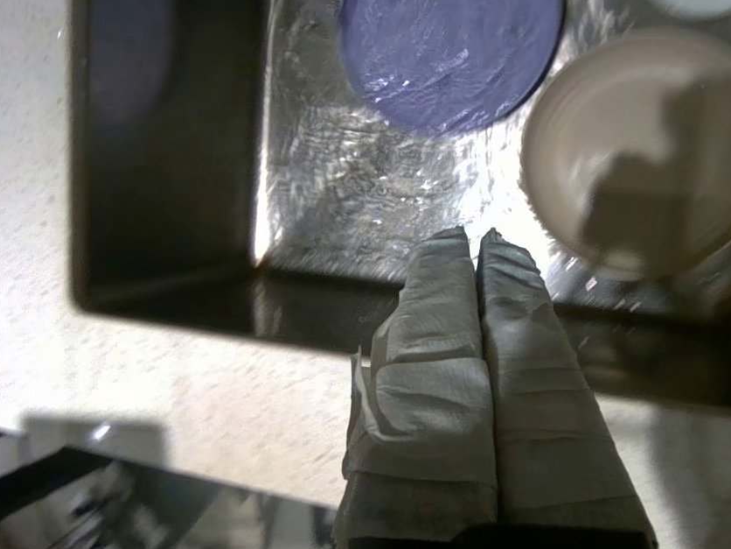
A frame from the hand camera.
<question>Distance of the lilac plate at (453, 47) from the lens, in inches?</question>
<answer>19.8 inches</answer>
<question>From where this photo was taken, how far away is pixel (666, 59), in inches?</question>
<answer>17.6 inches</answer>
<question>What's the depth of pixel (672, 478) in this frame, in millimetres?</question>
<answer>282 millimetres</answer>
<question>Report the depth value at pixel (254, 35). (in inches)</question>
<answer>22.4 inches</answer>
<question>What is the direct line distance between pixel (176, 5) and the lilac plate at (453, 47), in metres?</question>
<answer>0.235 metres</answer>
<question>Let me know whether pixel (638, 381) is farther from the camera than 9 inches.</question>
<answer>yes</answer>
